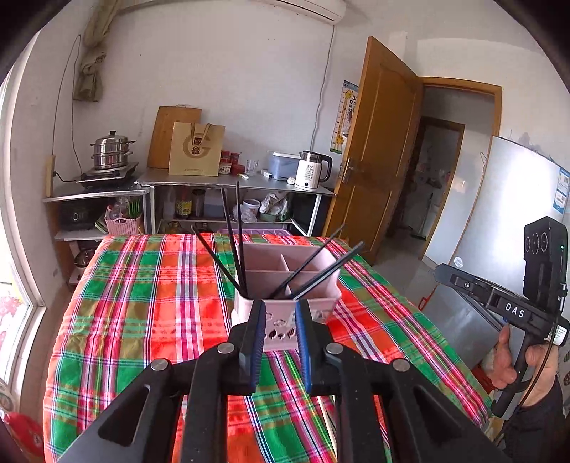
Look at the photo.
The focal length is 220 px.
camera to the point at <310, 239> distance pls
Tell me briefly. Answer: Close to 718 mm.
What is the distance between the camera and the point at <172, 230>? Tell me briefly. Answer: Looks like 1416 mm.
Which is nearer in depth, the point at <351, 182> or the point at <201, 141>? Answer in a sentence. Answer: The point at <201, 141> is nearer.
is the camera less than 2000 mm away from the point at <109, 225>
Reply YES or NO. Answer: YES
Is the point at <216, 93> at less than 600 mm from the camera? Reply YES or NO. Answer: NO
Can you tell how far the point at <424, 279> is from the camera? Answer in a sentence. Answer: It's roughly 2191 mm from the lens.
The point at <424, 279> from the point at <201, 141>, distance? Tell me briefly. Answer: roughly 2599 mm
